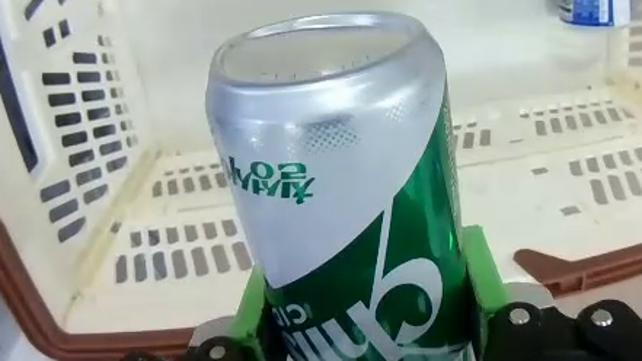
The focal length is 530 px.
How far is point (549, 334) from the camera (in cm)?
9.5
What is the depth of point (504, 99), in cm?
39.5
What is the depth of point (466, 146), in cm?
34.1
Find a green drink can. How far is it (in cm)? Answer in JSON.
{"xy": [329, 109], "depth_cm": 8.8}
